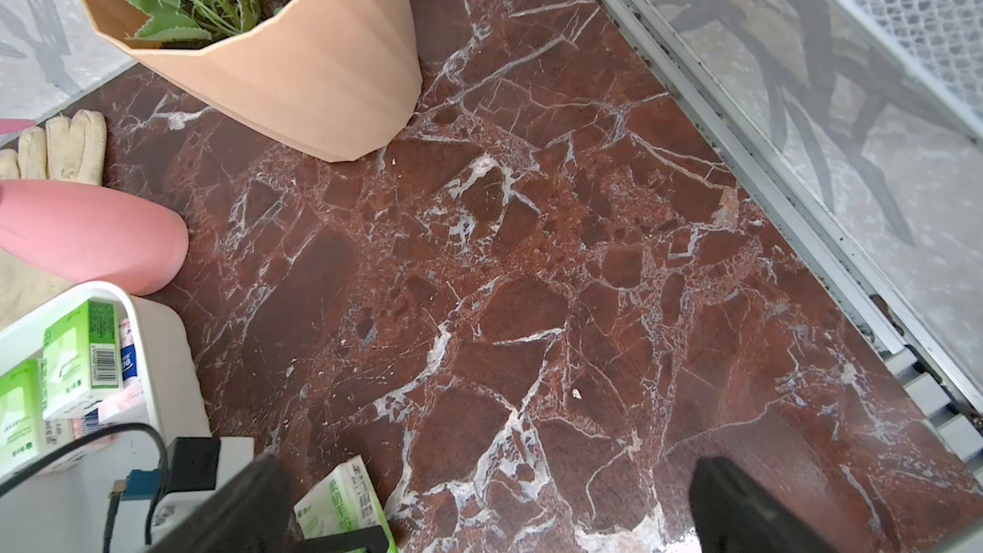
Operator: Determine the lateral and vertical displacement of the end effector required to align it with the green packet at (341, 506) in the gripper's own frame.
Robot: The offset is 4.3 inches to the left and 8.6 inches down.
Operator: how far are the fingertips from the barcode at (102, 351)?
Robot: The barcode at (102, 351) is 15.9 inches away.
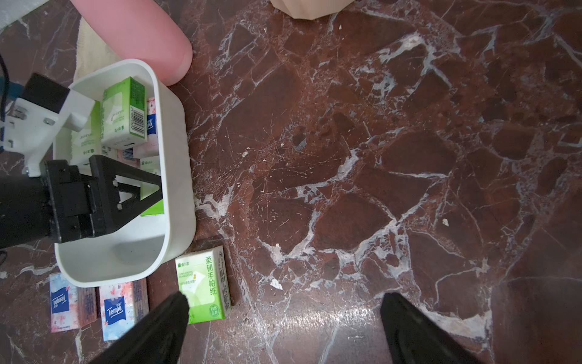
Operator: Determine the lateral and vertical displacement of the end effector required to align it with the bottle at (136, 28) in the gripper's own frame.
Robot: The offset is 6.9 inches to the left and 5.2 inches up.
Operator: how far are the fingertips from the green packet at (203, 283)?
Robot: The green packet at (203, 283) is 7.2 inches away.
